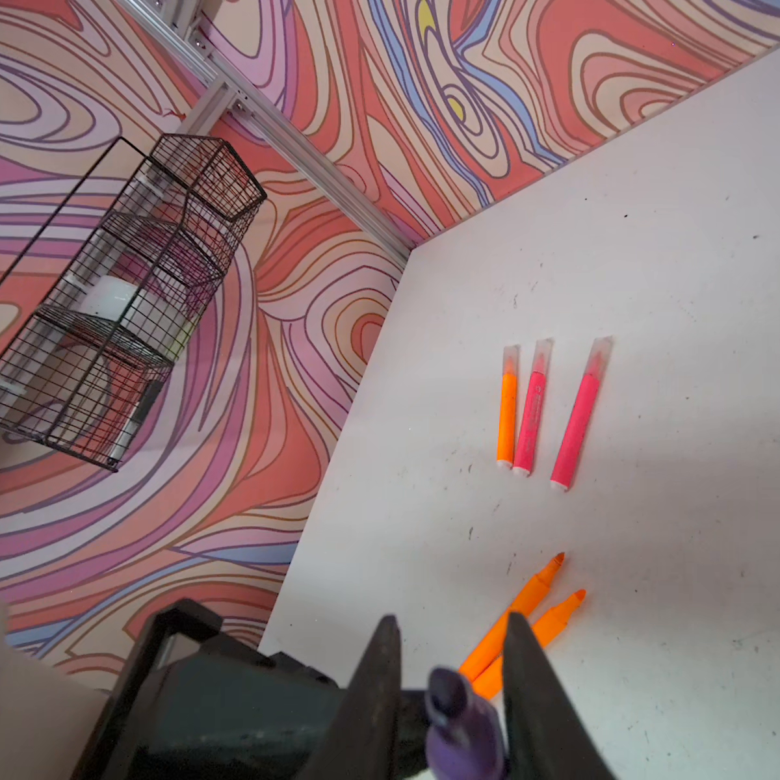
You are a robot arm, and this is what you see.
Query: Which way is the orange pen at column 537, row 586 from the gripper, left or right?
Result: Looks like right.
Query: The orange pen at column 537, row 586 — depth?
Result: About 13.0 in.
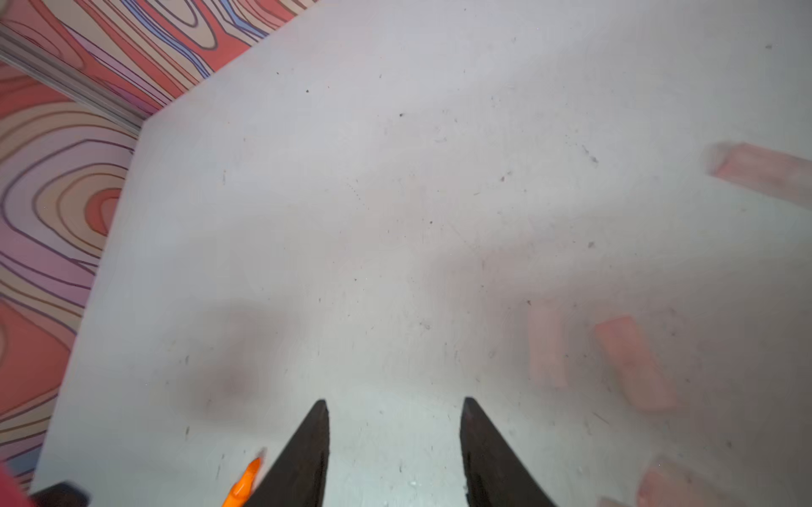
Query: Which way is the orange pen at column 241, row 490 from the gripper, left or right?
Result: Looks like left.
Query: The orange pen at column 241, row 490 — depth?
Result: About 8.2 in.
